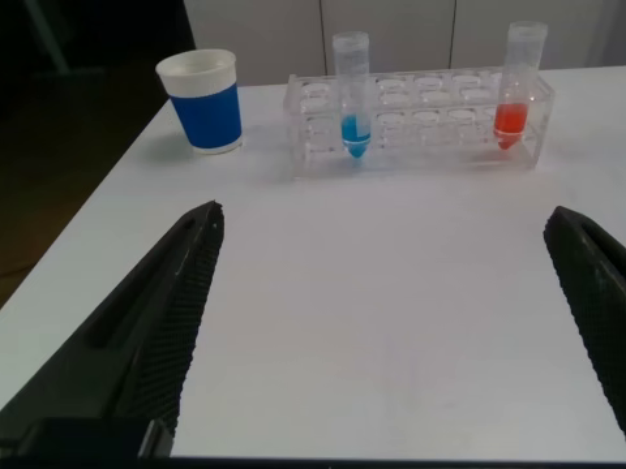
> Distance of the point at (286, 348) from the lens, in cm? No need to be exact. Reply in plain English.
In this image, the depth of the point at (286, 348) is roughly 27 centimeters.
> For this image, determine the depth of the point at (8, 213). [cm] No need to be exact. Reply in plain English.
The range from the camera to the point at (8, 213) is 184 centimeters.
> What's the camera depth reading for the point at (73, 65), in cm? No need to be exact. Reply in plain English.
The depth of the point at (73, 65) is 312 centimeters.
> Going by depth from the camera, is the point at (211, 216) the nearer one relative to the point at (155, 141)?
Yes
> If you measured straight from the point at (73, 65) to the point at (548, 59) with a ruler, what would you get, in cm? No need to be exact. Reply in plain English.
A string stretched from the point at (73, 65) to the point at (548, 59) would measure 319 centimeters.
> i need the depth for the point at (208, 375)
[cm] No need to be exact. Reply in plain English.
Looking through the camera, the point at (208, 375) is about 26 centimeters away.
